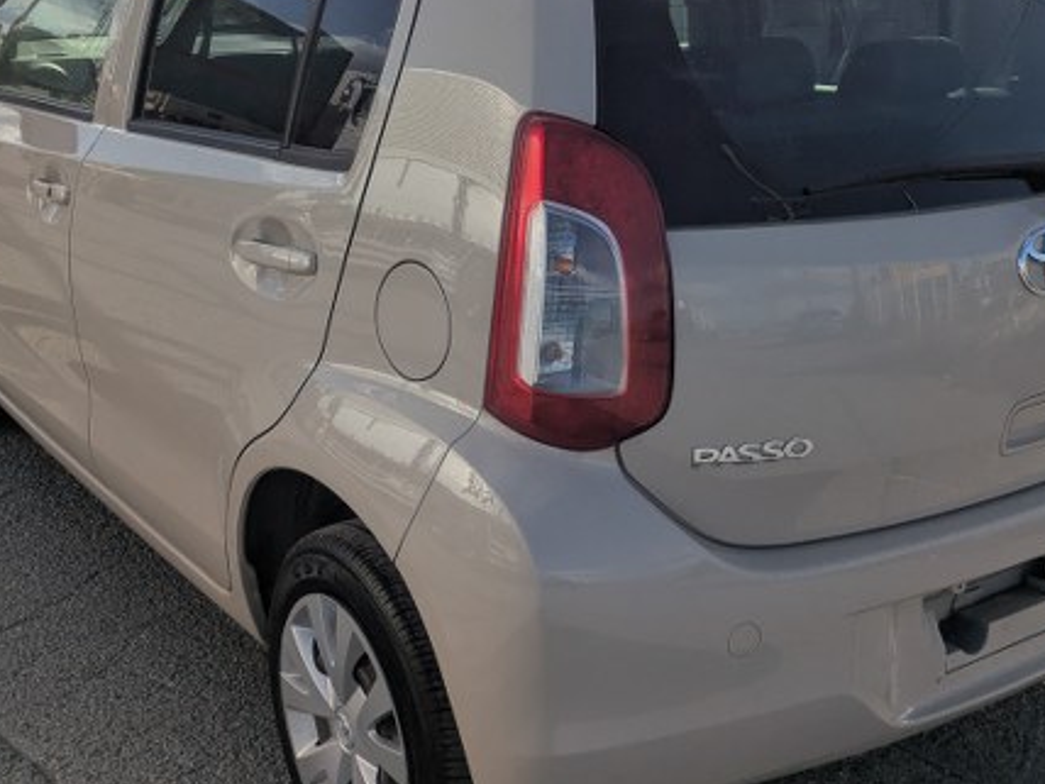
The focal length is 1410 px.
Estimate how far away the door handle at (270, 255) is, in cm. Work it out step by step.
Edges: (234, 250), (316, 265)
True span ≈ 10.4 cm
Span in pixels = √((316 - 234)² + (265 - 250)²) = 83 px
Distance = focal length · true span / span in pixels = 1410 · 10.4 / 83 = 176.7 cm
